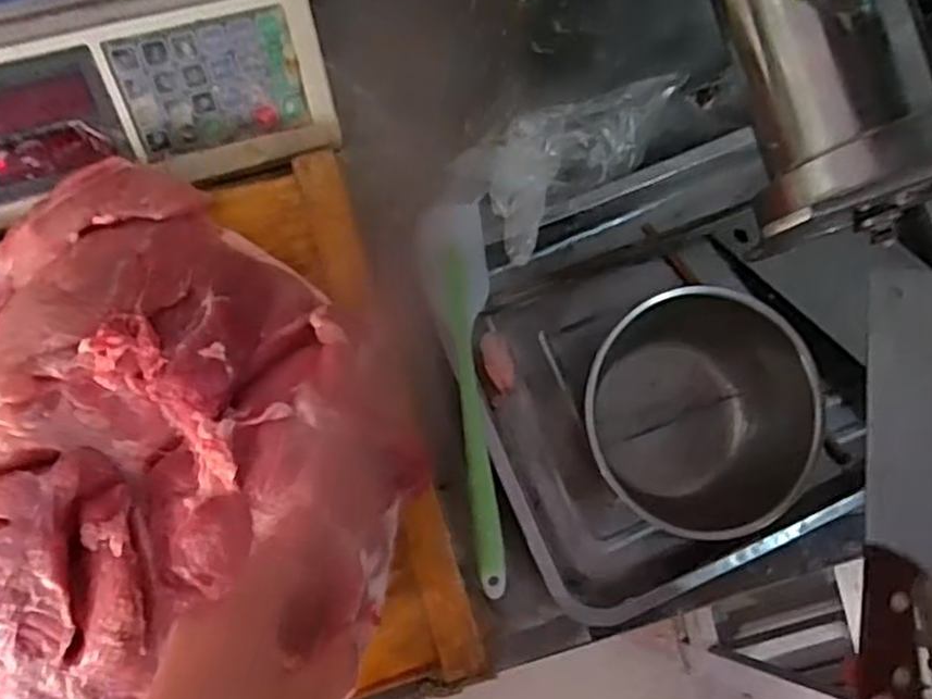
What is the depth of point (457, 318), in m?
0.49
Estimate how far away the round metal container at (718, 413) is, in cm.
55.5
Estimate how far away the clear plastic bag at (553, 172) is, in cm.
52.3
